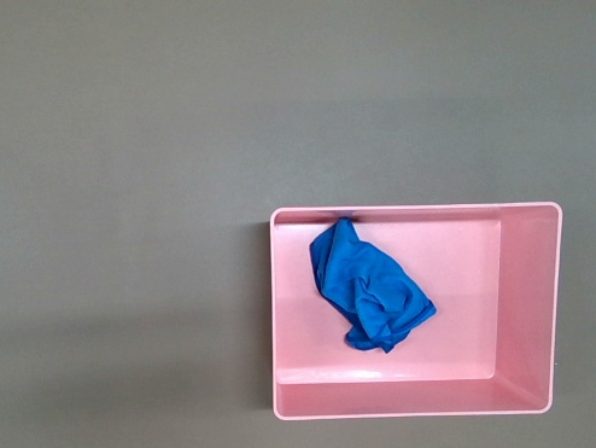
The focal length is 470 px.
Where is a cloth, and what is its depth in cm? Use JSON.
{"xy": [360, 278], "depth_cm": 57.1}
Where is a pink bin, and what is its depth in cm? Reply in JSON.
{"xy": [483, 260], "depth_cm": 61.3}
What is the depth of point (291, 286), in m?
0.621
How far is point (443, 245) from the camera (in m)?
0.612
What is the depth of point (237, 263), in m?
0.619
